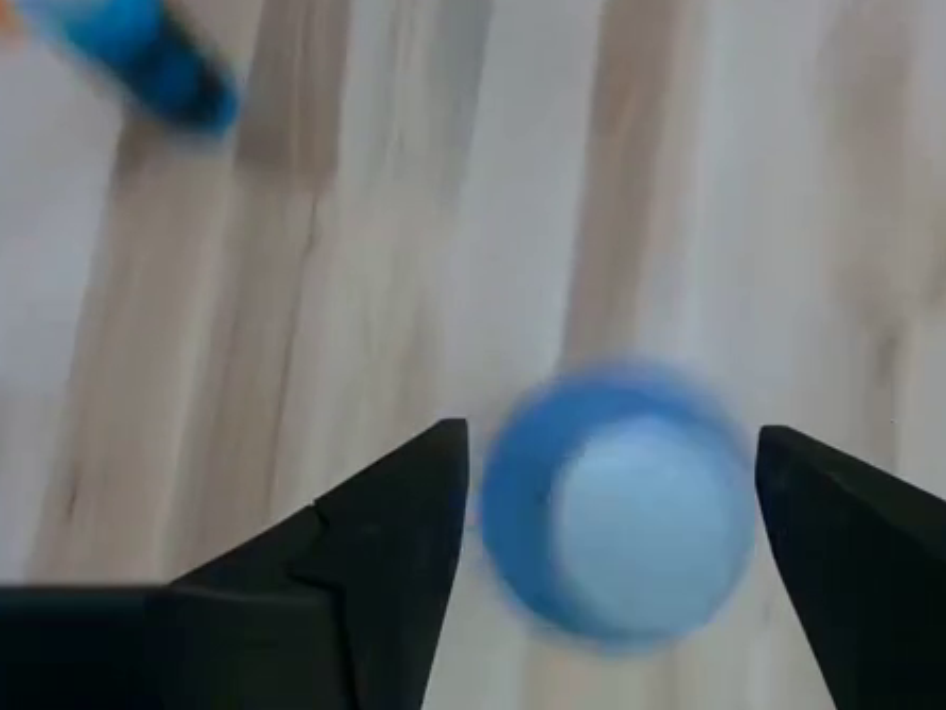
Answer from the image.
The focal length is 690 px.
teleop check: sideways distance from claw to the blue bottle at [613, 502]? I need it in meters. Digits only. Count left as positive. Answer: +0.002
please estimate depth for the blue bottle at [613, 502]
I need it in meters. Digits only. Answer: 0.094
